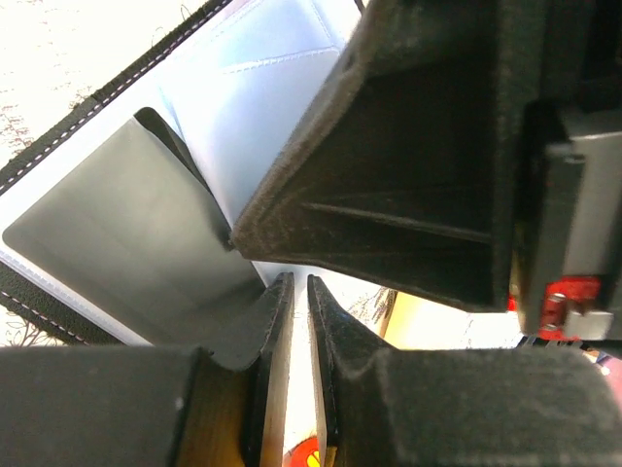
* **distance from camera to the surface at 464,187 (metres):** 0.083
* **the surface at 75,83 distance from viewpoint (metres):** 0.107
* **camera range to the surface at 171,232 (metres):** 0.124
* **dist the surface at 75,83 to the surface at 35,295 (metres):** 0.062
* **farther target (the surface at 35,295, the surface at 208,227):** surface at 208,227
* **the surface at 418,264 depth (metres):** 0.100
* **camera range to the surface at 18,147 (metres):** 0.103
